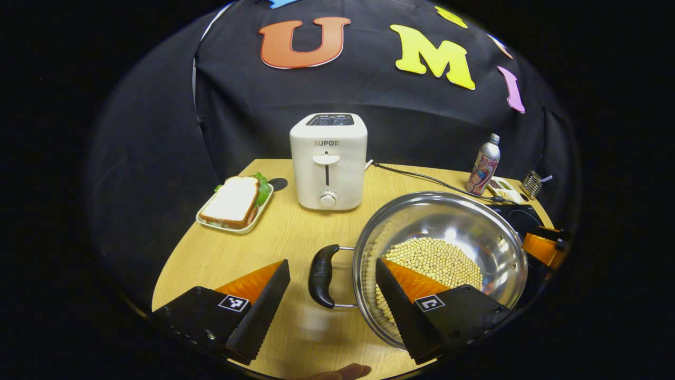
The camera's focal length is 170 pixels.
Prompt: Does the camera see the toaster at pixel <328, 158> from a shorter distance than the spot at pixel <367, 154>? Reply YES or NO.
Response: YES

